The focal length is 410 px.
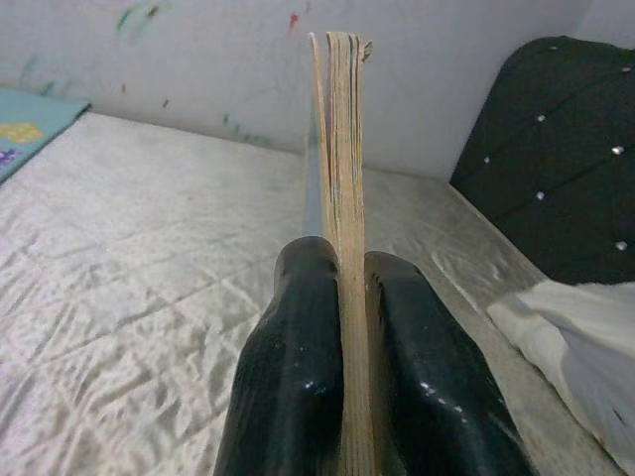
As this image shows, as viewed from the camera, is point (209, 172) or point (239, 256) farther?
point (209, 172)

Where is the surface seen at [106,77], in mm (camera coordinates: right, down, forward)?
(-618, -458, 1158)

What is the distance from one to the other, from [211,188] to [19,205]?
0.38 meters

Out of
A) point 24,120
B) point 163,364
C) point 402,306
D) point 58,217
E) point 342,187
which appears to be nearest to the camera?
point 402,306

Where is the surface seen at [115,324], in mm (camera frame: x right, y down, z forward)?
(-284, 122, 557)

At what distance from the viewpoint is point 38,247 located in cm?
64.5

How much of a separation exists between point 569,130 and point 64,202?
46.79 inches

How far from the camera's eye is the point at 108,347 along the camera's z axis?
523 millimetres

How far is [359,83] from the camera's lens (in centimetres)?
13.0

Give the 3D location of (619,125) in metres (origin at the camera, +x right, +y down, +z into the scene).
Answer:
(0.690, -0.257, 0.930)

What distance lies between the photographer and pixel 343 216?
0.355 ft

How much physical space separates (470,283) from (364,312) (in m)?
0.91

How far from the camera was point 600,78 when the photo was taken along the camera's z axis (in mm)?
995

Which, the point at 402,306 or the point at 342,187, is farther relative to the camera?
the point at 342,187

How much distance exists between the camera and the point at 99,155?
961 millimetres

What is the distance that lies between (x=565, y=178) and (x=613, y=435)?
2.188 feet

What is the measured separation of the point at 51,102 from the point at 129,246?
0.70m

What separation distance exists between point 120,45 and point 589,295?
1296 millimetres

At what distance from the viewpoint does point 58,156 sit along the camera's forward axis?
904 millimetres

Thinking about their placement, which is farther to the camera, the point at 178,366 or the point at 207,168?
the point at 207,168

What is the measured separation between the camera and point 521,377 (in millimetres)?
705

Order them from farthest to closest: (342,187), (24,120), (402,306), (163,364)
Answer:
(24,120), (163,364), (342,187), (402,306)

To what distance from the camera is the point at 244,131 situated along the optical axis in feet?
4.27
